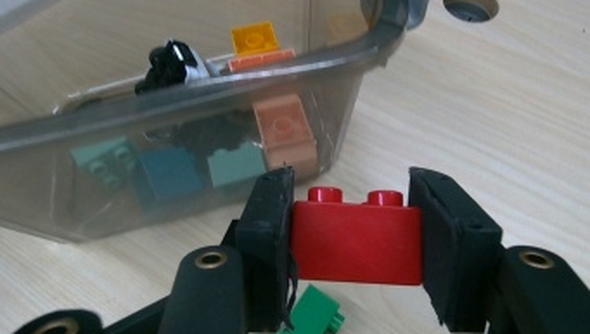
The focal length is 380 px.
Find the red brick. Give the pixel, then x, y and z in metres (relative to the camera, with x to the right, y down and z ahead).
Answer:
[357,244], at (0.015, 0.019, 0.090)

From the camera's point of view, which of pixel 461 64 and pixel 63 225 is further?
pixel 461 64

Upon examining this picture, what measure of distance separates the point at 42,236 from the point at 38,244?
0.039 meters

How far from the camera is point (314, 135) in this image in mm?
205

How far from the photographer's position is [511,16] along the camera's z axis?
12.67 inches

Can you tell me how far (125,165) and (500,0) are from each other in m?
0.343

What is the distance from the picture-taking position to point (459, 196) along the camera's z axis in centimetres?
8.3

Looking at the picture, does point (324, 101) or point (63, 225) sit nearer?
point (324, 101)

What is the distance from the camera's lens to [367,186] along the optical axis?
0.252m

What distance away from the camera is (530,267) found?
0.064 metres

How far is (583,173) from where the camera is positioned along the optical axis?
0.247 m

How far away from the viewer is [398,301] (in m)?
0.217

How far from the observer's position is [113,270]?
0.236 m

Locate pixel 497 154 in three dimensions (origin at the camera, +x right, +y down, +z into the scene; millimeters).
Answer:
(144, -9, 258)

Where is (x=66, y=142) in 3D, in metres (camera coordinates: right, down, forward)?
(-0.075, -0.008, 0.128)

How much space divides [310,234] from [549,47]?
0.320 m

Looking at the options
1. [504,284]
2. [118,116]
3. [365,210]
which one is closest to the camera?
[504,284]
